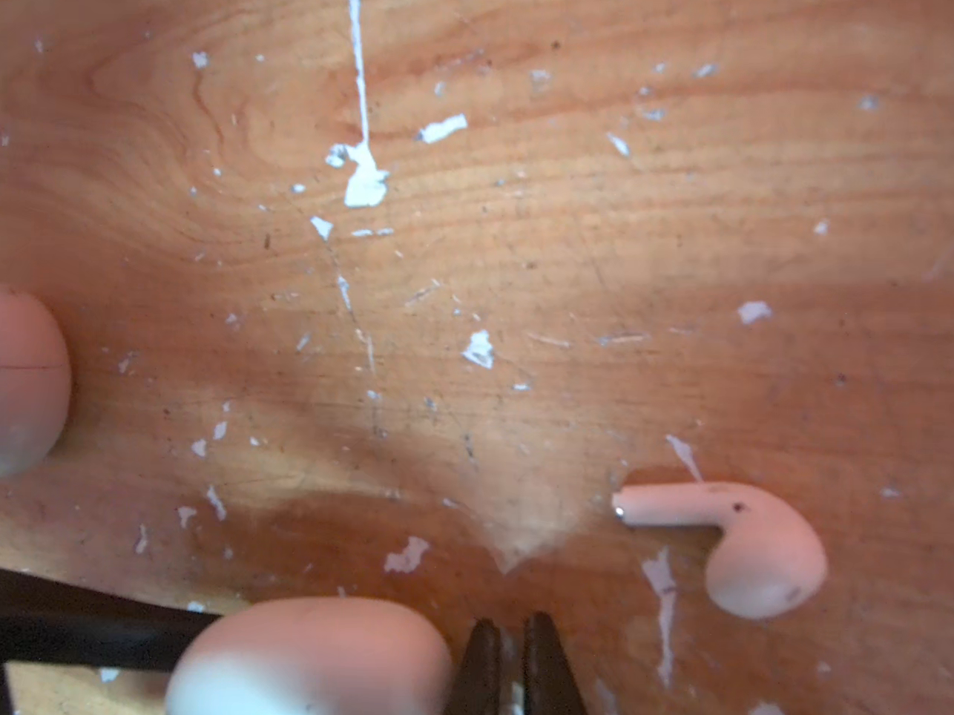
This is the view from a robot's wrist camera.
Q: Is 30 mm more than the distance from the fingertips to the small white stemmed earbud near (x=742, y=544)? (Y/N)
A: N
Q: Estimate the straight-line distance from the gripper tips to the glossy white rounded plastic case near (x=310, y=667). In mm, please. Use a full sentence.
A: From the end effector fingertips to the glossy white rounded plastic case near (x=310, y=667) it is 37 mm.
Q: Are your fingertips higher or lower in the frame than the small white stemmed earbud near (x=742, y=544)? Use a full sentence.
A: In the frame, the fingertips appear lower than the small white stemmed earbud near (x=742, y=544).
